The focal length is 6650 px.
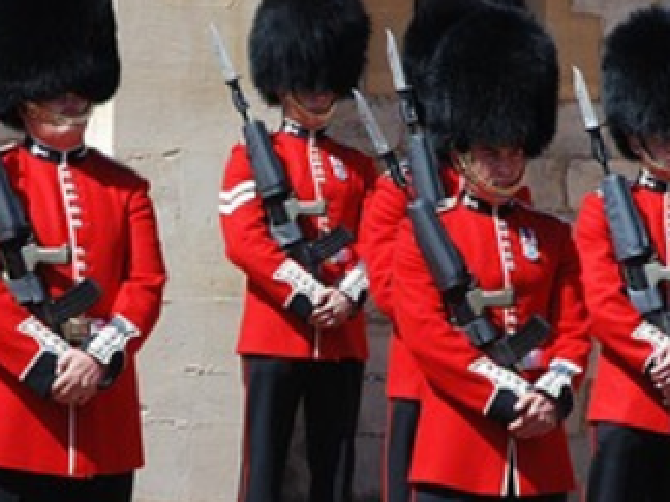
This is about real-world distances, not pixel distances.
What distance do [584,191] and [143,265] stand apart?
7814 mm

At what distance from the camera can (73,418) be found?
12612mm

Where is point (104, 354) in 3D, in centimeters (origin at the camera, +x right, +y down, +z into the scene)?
(-44, 20, 1260)

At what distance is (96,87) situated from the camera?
1317 cm

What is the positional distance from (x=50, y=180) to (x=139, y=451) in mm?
553

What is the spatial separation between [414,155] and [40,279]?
151 cm

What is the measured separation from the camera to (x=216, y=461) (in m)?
19.2

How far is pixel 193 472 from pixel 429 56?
261 cm

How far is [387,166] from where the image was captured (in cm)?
1587

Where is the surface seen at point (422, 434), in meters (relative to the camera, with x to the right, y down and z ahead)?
(0.17, 0.36, 13.13)

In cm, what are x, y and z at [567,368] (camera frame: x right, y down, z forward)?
(46, 23, 1305)

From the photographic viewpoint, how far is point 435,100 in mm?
13863

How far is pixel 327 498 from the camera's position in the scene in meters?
16.9

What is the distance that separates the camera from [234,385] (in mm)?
19154

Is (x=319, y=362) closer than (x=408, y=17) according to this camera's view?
Yes

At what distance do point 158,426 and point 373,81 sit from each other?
170 centimetres

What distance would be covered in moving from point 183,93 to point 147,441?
3.35ft

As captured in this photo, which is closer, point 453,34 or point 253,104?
point 453,34

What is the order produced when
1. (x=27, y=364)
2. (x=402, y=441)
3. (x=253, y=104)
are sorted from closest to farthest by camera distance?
(x=27, y=364)
(x=402, y=441)
(x=253, y=104)

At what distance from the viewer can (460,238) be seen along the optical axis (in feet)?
43.3

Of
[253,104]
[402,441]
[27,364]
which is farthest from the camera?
[253,104]

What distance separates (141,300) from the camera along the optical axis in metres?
12.9

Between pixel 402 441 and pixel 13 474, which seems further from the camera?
pixel 402 441
